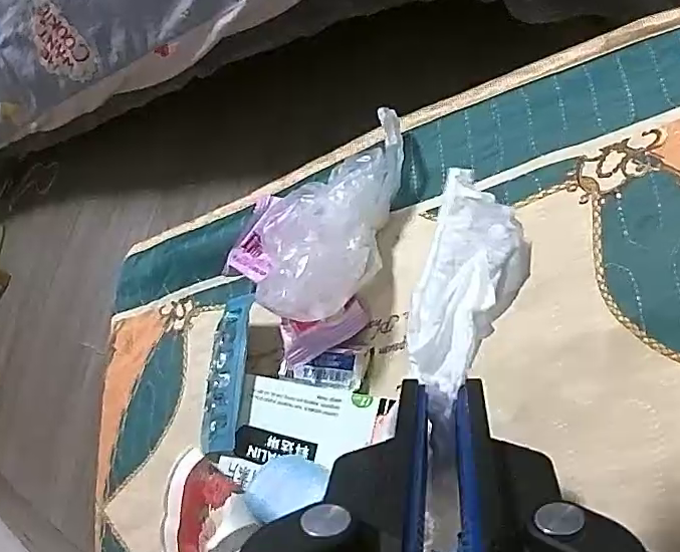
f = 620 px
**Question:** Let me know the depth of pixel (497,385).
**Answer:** 282 millimetres

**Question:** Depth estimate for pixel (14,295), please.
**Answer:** 1359 millimetres

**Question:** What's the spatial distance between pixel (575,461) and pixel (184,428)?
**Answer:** 269 millimetres

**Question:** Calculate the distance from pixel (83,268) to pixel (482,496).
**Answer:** 1176 millimetres

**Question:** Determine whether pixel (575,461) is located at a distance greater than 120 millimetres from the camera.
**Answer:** Yes

